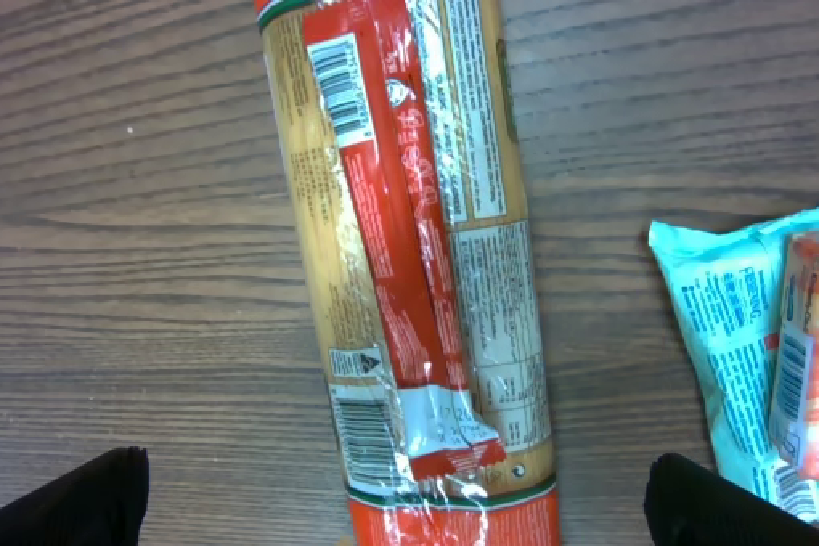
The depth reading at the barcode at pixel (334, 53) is 16 centimetres.
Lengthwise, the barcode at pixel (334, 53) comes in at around 3 centimetres.
